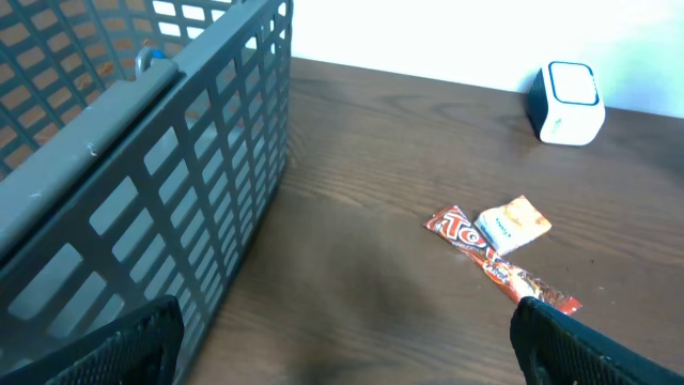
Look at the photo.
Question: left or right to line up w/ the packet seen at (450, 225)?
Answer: Right, as far as I can tell.

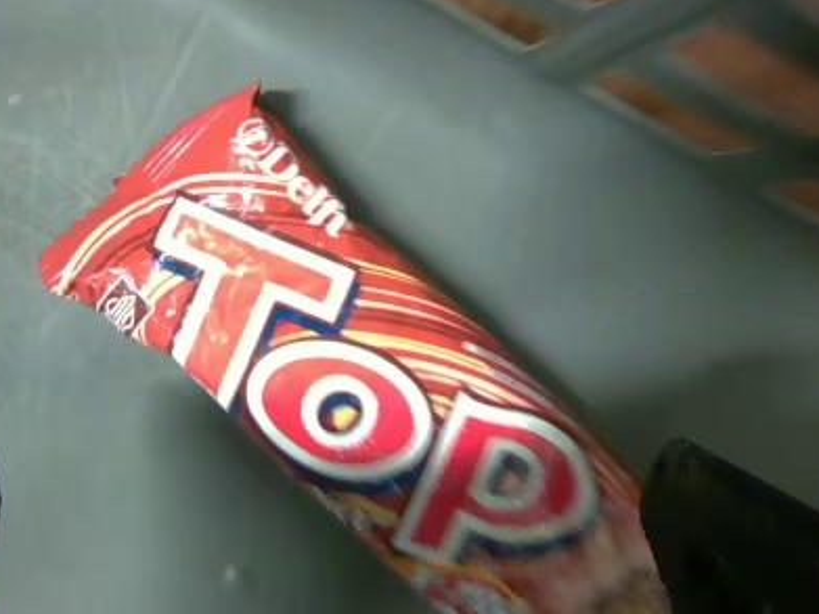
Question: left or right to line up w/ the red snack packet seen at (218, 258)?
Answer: Left, as far as I can tell.

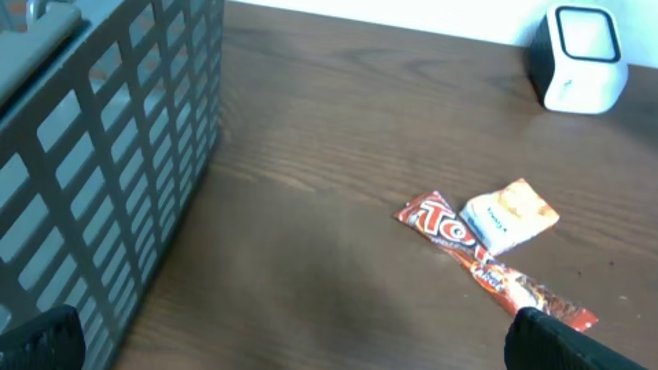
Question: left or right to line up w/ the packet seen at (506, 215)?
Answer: Right, as far as I can tell.

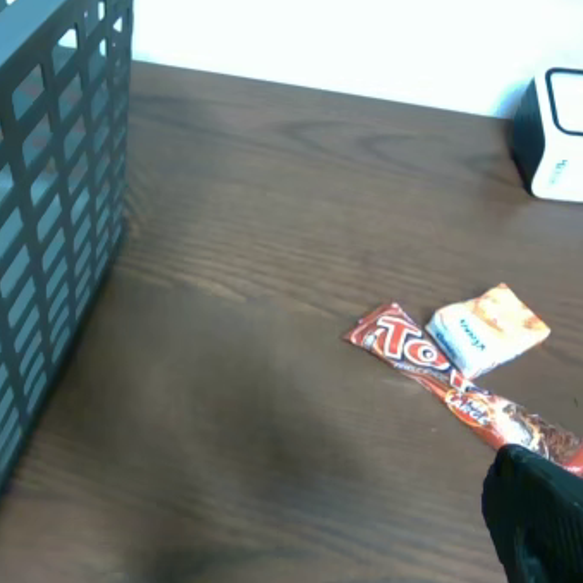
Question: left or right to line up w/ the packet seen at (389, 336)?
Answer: Right, as far as I can tell.

